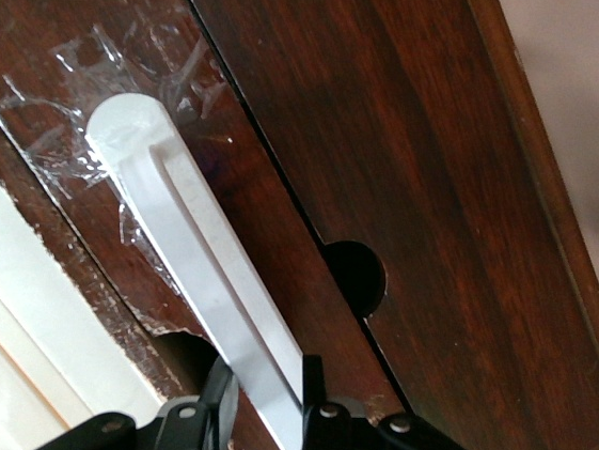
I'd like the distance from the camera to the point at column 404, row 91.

180 millimeters.

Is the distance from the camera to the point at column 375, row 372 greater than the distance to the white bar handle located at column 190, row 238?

Yes.

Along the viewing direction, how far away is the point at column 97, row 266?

167 millimeters.

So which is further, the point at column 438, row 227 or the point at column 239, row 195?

The point at column 438, row 227.

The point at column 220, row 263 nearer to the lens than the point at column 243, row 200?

Yes.

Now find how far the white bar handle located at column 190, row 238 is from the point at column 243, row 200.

40 millimeters.

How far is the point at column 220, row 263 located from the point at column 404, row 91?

108 millimeters.

